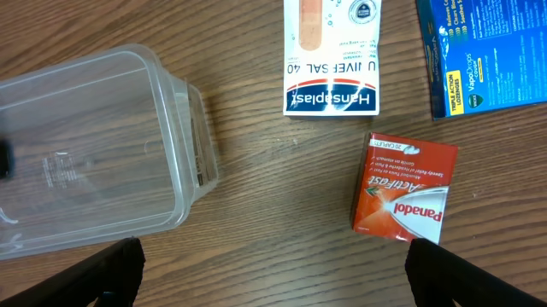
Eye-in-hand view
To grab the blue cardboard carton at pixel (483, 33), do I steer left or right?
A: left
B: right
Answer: B
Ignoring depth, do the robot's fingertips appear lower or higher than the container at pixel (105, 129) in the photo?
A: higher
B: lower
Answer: B
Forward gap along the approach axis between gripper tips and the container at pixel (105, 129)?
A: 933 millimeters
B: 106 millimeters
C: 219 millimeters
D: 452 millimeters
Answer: C
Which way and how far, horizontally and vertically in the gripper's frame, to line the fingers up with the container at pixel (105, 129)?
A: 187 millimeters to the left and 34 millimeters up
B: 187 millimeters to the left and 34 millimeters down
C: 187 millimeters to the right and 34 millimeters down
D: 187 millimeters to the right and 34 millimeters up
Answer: B
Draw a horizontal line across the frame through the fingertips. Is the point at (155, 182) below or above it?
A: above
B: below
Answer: A
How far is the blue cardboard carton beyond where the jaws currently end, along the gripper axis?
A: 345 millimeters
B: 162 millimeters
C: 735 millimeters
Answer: B
